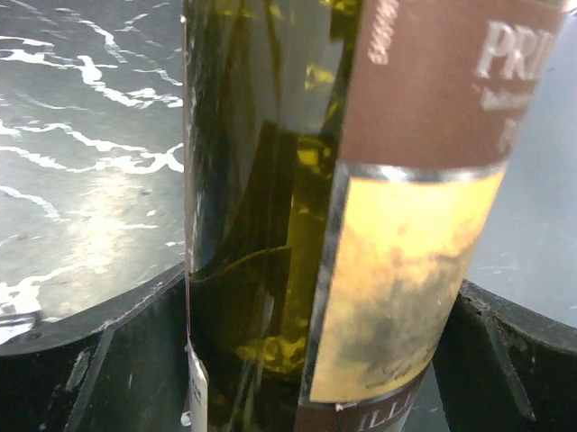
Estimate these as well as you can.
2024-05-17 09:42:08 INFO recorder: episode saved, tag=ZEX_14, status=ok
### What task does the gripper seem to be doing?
Grasping a bottle

### Say whether point x=179, y=240 sits closer to the lens than point x=419, y=49 does.
nope

### At what distance from the camera does the bottle at x=395, y=270 appear (millimeters)?
The camera is 81 millimetres from the bottle at x=395, y=270.

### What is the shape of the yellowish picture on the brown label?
It looks roughly rectangular, curving around the side it is stuck to.

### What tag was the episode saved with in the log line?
ZEX_14

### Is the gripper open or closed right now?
Open around an object

### If I drew a straight line from the bottle at x=395, y=270 to point x=574, y=207, how long would it be (millimeters)?
roughly 461 millimetres

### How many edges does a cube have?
Twelve

### How far does the camera sit from point x=471, y=363 (millimeters)?
Estimated at 95 millimetres.

